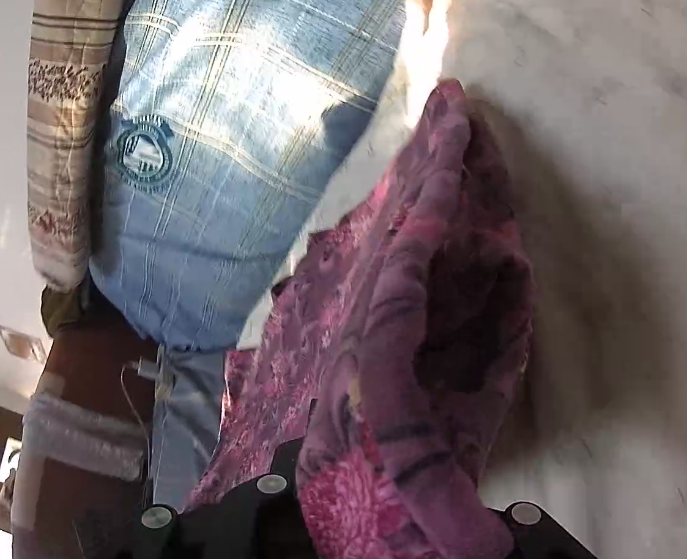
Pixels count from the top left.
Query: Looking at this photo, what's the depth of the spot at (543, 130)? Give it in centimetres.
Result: 17
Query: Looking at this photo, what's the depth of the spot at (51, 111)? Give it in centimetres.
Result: 40
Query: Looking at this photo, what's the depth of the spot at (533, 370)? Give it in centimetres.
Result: 15
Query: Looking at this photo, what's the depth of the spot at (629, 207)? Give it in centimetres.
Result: 12
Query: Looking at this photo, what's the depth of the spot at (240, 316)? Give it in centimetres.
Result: 69
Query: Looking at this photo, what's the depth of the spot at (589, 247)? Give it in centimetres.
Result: 14
